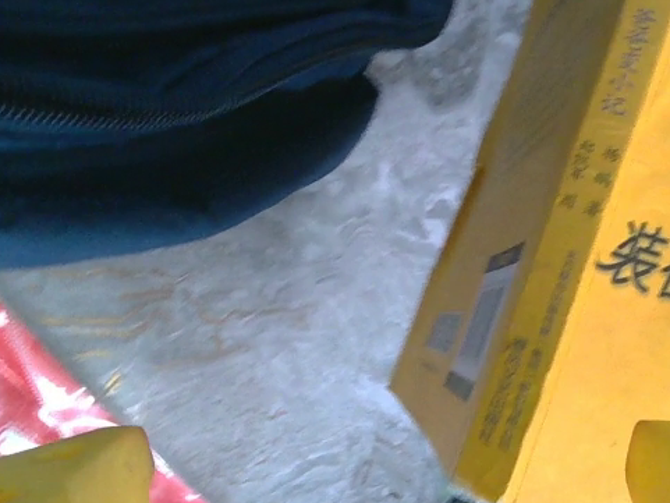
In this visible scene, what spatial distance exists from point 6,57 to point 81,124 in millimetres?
35

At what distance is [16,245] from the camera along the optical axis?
0.414ft

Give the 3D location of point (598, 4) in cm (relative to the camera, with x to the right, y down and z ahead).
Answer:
(6.4, -6.0, 12.6)

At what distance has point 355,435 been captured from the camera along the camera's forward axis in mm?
315

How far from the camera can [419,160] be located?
35.1 centimetres

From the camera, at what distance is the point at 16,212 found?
12.2 cm

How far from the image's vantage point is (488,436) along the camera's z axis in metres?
0.10

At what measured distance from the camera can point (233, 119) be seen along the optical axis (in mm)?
171

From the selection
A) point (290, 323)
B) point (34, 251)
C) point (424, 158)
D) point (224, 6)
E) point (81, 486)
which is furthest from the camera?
point (424, 158)

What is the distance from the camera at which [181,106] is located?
13.1 centimetres

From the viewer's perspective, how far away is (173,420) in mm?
225

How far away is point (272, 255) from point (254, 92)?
4.88 inches

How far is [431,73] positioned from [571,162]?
0.878 ft

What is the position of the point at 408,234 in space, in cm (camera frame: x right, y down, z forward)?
(4.7, -1.1, 34.5)

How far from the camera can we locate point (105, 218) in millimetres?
136

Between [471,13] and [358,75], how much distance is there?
0.24 m

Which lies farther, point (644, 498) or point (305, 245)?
point (305, 245)

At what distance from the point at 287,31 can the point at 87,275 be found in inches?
4.25

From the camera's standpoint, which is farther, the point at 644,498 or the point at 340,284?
the point at 340,284

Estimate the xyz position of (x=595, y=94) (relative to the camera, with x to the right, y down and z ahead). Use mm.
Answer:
(54, -32, 108)

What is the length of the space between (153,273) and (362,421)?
16.3 centimetres

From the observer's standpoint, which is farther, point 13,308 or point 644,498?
point 13,308

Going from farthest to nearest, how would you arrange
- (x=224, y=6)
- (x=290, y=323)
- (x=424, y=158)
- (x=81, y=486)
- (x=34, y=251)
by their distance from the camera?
(x=424, y=158)
(x=290, y=323)
(x=224, y=6)
(x=34, y=251)
(x=81, y=486)
